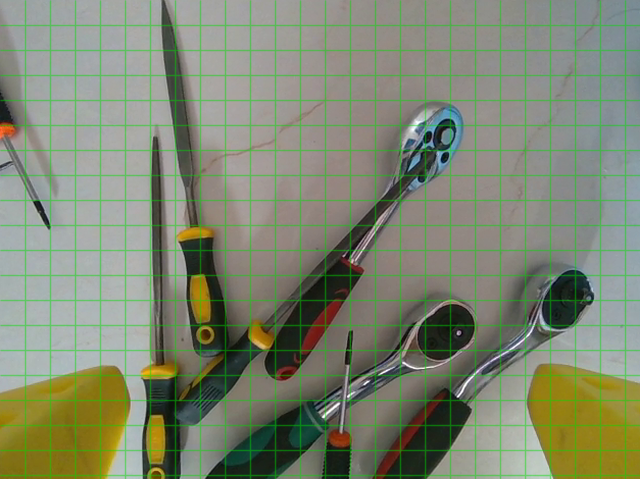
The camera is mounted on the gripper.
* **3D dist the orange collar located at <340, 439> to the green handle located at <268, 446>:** 1.3 in
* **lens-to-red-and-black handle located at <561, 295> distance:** 7.2 in
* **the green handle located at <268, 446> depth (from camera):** 7.3 in
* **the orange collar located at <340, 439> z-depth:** 7.4 in
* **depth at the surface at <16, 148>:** 7.8 in
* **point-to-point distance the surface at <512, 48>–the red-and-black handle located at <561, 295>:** 4.8 in
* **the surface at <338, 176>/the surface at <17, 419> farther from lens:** The surface at <338, 176>
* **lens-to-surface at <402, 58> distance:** 7.7 in
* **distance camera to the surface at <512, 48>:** 7.7 in
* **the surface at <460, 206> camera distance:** 7.8 in
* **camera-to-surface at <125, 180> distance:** 7.8 in
